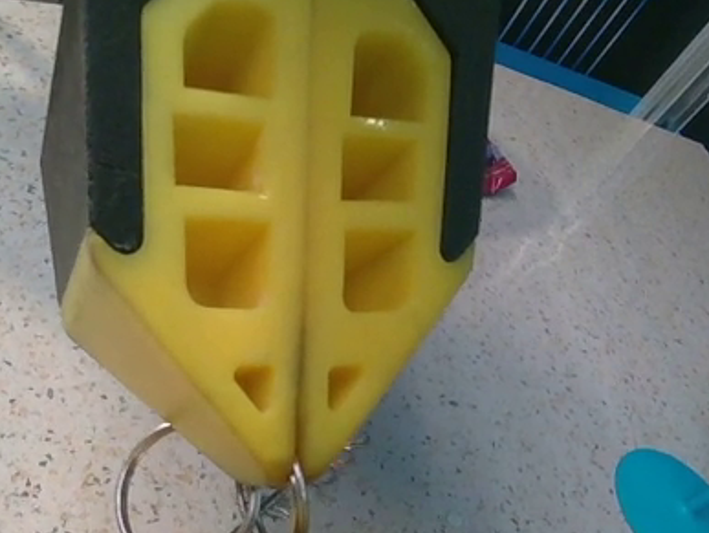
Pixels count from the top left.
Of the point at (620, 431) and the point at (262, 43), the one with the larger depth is the point at (620, 431).
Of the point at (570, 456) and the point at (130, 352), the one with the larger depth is the point at (570, 456).
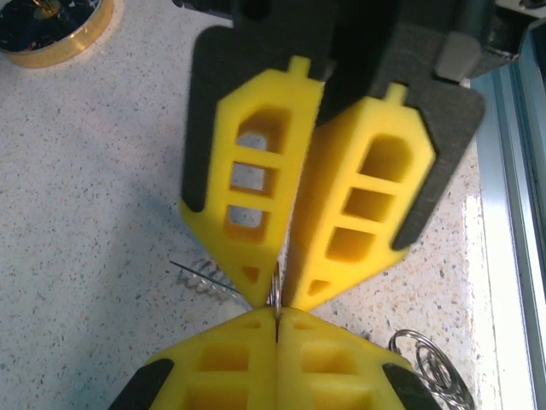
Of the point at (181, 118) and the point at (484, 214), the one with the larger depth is the point at (181, 118).
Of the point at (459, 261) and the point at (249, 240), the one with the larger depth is the point at (459, 261).
